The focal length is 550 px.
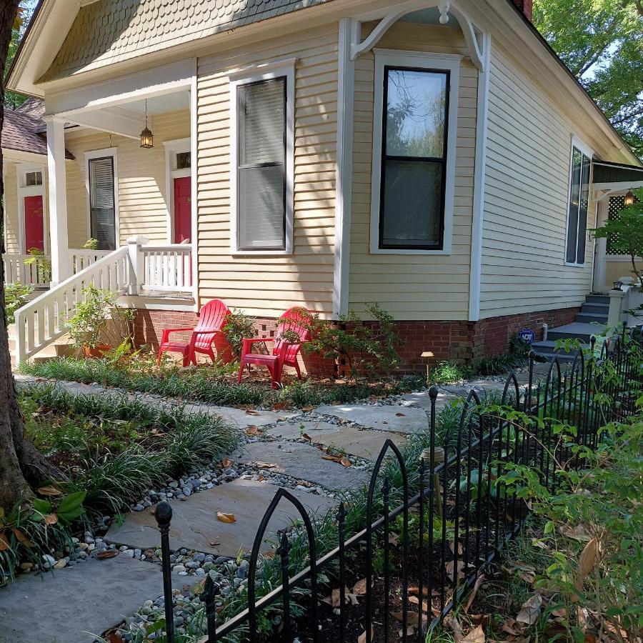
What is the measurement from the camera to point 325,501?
3.15 m

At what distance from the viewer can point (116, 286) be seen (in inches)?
364

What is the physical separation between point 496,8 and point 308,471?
6.15 meters

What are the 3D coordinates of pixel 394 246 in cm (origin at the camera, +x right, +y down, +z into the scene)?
(94, -96, 711)

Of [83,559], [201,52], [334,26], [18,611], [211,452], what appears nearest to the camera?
[18,611]

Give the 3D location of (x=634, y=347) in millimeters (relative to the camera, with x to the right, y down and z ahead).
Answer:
(2658, 222, 4676)

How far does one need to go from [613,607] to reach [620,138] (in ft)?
49.1

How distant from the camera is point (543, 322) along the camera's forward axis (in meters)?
10.5

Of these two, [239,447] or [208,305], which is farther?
[208,305]

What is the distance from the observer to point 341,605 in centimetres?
164

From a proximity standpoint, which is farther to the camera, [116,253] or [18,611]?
[116,253]

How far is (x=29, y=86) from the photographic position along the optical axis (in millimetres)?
10047

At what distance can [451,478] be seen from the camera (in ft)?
10.6

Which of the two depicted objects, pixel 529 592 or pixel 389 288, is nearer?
pixel 529 592

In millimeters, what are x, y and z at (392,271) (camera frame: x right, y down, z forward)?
(919, -642, 7105)

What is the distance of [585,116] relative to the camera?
11.6 metres

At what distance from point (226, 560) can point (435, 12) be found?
6.58 meters

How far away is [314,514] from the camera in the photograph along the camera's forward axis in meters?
2.78

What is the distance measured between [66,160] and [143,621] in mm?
12624

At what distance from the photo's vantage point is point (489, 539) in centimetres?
276

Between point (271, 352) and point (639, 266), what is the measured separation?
36.5 ft

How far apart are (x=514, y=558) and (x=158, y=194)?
399 inches

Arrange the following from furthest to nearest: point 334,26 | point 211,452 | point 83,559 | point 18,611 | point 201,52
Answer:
point 201,52
point 334,26
point 211,452
point 83,559
point 18,611
